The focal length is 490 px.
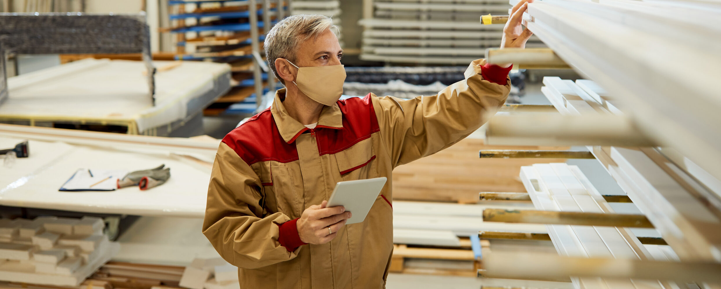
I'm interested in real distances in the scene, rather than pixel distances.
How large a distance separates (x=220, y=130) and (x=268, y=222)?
5.39 metres

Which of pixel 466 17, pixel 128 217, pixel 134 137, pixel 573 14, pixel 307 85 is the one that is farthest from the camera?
pixel 466 17

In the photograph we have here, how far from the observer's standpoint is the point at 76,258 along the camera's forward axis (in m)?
3.27

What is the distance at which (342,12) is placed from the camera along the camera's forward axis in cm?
914

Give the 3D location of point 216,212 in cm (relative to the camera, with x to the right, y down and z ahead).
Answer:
(-49, 23, 168)

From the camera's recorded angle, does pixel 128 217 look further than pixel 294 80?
Yes

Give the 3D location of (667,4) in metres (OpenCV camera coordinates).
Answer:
(0.60, -0.27, 0.98)

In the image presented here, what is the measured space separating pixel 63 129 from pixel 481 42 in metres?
5.81

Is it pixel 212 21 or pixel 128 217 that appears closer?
pixel 128 217

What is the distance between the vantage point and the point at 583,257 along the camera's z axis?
657 millimetres

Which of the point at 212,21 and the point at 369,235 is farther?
the point at 212,21

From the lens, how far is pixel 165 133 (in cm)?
438

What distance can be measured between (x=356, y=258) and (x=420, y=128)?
552 mm

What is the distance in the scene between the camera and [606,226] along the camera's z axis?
988 millimetres

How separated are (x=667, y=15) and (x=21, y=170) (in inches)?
139

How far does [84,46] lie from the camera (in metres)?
4.15

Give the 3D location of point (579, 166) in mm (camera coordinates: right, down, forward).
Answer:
(2229, 227, 5058)

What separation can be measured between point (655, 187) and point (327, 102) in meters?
1.19

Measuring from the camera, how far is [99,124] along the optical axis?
3.92 metres

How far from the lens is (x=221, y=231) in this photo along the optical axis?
5.49 ft

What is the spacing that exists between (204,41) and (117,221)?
9.49 feet

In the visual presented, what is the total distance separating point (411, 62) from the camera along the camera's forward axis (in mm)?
8520

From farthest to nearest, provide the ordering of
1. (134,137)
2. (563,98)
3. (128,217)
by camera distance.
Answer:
(128,217) → (134,137) → (563,98)
